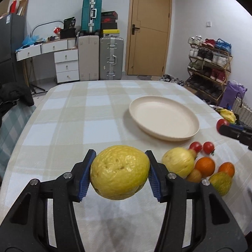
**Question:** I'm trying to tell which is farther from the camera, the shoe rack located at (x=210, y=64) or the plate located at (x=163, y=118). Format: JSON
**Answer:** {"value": "shoe rack"}

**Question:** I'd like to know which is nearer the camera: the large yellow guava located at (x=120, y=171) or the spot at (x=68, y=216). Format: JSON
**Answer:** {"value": "spot at (x=68, y=216)"}

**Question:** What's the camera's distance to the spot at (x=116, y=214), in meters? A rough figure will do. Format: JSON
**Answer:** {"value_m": 0.15}

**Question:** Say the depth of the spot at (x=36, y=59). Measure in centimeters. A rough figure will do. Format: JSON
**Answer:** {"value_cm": 160}

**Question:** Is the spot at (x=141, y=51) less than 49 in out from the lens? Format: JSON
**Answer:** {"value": false}

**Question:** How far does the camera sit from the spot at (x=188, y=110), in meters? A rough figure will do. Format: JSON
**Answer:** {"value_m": 0.36}

